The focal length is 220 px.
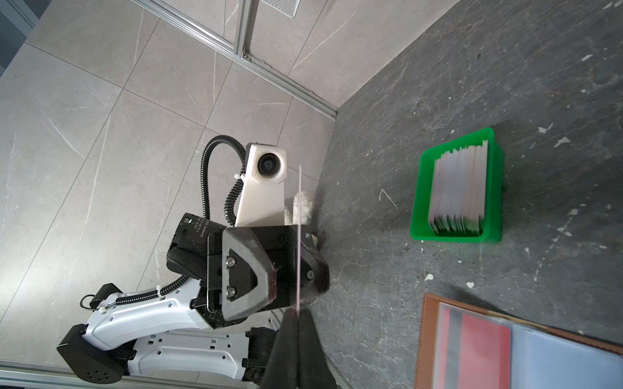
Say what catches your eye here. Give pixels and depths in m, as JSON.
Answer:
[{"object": "green tray", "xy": [418, 202], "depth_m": 0.317}, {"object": "tan card holder", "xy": [428, 336], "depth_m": 0.252}]

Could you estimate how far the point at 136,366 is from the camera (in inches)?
14.12

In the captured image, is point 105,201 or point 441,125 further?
point 105,201

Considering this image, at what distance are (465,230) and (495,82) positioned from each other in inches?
8.56

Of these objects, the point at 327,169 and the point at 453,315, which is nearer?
the point at 453,315

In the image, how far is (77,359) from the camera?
0.316 metres

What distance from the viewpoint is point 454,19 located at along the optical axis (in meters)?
0.433

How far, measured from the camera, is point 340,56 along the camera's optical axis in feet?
2.257

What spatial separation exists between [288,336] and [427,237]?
0.882ft

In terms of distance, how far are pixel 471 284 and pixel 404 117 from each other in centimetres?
33.8

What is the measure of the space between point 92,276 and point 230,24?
83.3 cm

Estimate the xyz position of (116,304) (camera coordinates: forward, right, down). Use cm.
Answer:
(32.7, -27.2, 15.3)

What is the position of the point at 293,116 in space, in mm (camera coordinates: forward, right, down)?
(877, -22, -296)

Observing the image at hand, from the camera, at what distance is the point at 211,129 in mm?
761

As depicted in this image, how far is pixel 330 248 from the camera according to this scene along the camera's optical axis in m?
0.562

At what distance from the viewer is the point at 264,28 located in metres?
0.696

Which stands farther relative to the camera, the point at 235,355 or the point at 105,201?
the point at 105,201

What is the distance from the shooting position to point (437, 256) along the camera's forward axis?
0.303 m
